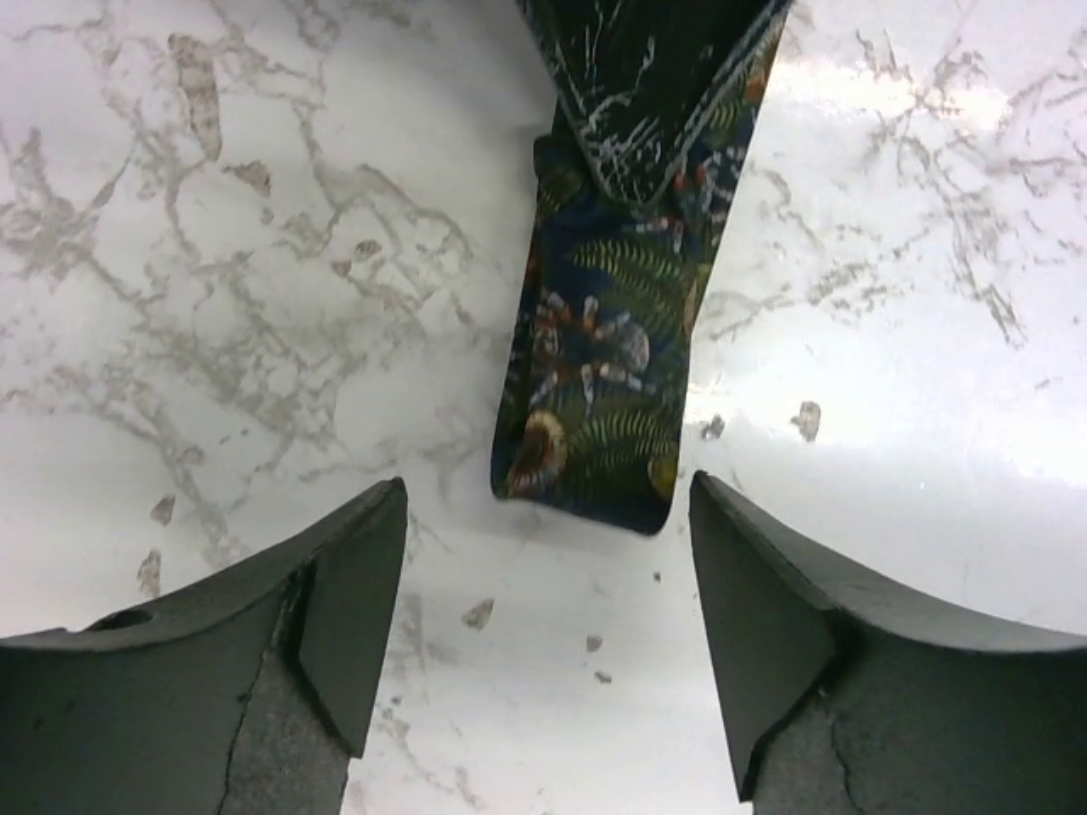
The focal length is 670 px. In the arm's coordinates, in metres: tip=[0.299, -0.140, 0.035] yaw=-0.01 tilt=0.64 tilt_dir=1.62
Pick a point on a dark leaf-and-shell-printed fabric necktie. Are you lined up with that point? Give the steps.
Dark leaf-and-shell-printed fabric necktie: at (617, 275)
Going straight down, the gripper lands at: (546, 493)
Gap right in the image ~ 0.015 m
Gap up in the image ~ 0.048 m
Image right, in the arm's axes = (cos(yaw), sin(yaw)) = (cos(-0.01), sin(-0.01)) = (1.000, -0.010)
Image up, in the arm's axes = (-sin(yaw), cos(yaw)) = (0.010, 1.000)
Move = gap right * image right + gap up * image up = 0.015 * (1.000, -0.010) + 0.048 * (0.010, 1.000) = (0.015, 0.048) m
Target = tip + move = (0.299, -0.140) + (0.015, 0.048) = (0.314, -0.092) m
Length of the move = sqrt(0.015**2 + 0.048**2) = 0.050 m
Lined up (within 0.02 m)? 0.050 >= 0.02, so no
